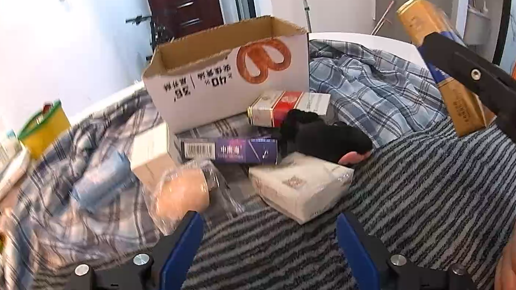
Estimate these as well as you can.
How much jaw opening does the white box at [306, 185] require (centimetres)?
7.2 cm.
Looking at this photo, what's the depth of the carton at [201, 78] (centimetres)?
25.5 cm.
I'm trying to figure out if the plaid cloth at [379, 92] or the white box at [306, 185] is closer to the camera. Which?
The white box.
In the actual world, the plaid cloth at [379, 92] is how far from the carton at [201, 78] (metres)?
0.237 m.
